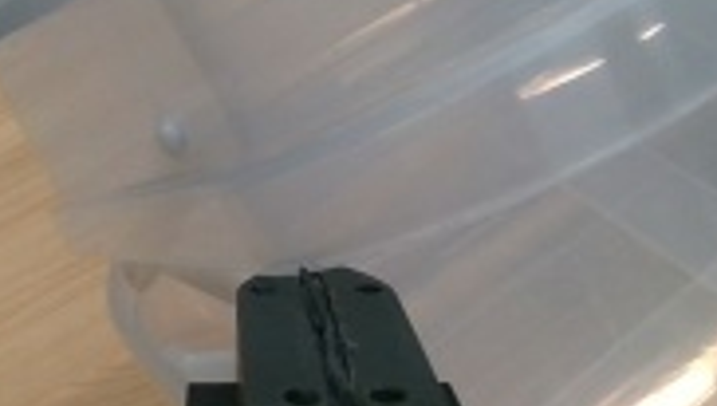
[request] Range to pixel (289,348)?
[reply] About 3.6 in from the camera.
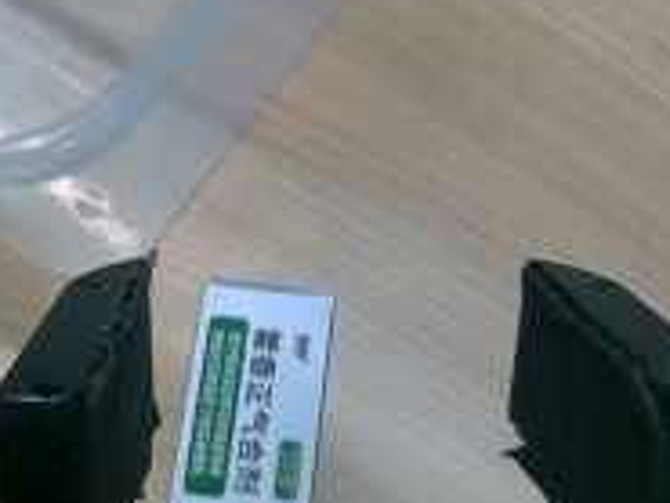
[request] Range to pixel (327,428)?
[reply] About 9.8 in from the camera.
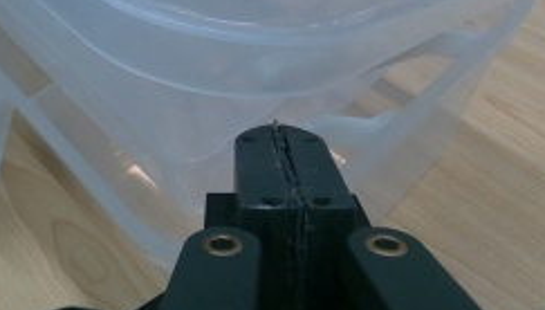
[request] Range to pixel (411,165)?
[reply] About 9.5 in from the camera.
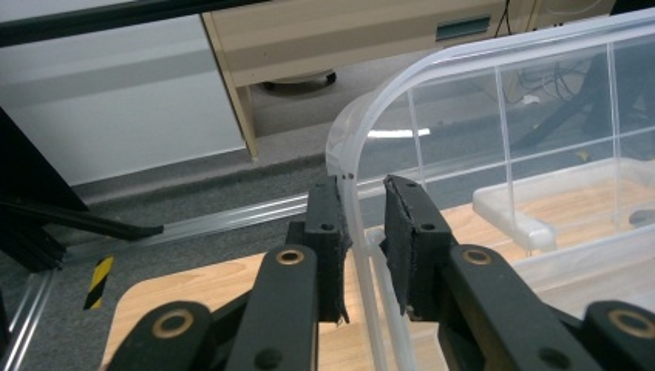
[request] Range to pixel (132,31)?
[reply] About 39.5 in from the camera.
